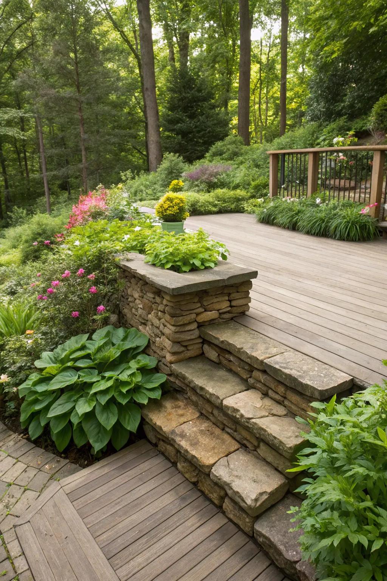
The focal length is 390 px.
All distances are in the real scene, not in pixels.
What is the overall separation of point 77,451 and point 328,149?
485 cm

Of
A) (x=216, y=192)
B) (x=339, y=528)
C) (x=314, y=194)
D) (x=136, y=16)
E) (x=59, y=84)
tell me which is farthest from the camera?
(x=136, y=16)

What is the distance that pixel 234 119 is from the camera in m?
21.8

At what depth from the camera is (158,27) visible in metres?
18.7

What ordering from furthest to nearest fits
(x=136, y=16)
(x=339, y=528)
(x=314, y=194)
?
(x=136, y=16) > (x=314, y=194) > (x=339, y=528)

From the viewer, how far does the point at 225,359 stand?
2.64 m

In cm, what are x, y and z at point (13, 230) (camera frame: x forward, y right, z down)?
(1181, -547, -182)

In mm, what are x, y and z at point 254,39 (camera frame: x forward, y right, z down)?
(22547, 3558, -14507)

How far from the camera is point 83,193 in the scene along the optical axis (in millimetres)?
15672

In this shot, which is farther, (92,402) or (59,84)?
(59,84)

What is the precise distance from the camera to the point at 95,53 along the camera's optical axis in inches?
530

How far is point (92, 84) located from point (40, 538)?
14.8 metres

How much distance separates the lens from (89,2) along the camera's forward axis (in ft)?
44.6

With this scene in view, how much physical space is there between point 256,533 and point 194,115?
14182 mm

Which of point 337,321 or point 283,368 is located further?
point 337,321

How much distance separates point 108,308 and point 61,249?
99 centimetres

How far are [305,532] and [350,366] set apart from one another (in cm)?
93

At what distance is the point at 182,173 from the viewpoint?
9719mm

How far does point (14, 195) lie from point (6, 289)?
48.6 feet

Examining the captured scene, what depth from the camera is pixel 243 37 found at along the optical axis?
40.2 feet

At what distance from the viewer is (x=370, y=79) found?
9.95 meters

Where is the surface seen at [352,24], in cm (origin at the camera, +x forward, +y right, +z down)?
(884, 361, -603)

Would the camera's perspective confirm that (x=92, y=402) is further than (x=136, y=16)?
No
